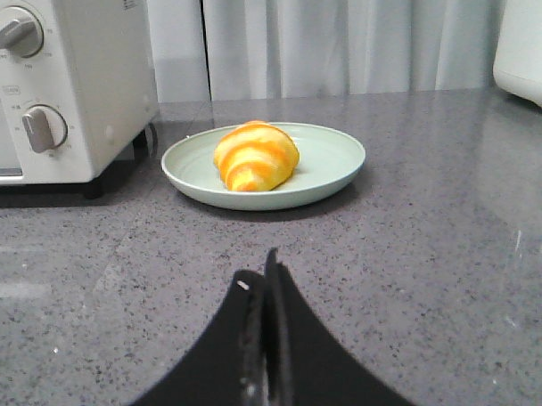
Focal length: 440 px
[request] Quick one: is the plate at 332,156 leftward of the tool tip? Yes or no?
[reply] No.
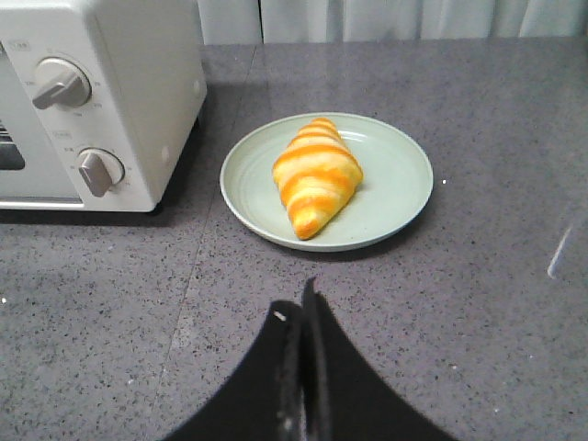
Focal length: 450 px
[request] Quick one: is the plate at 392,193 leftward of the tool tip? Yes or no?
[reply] No.
